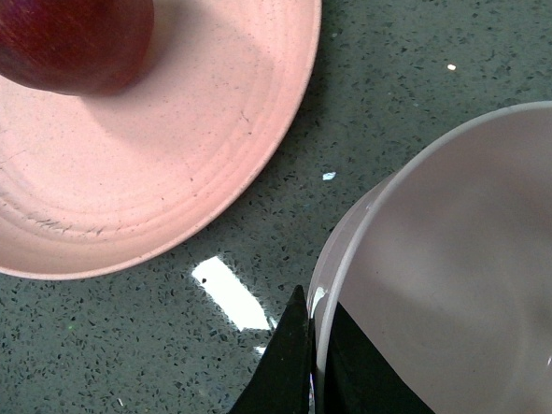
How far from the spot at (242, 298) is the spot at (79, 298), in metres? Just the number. 0.090
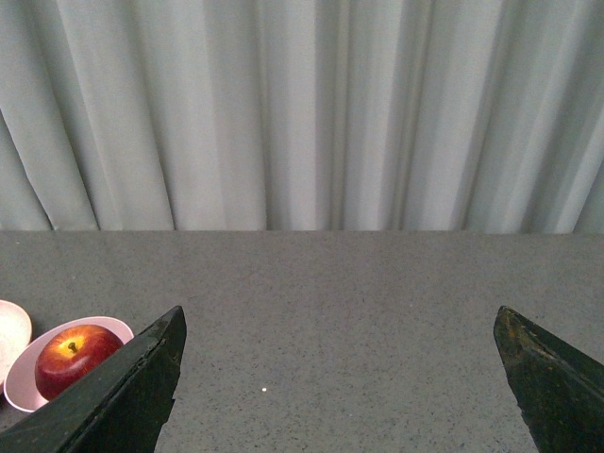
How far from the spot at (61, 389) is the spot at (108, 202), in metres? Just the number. 0.435
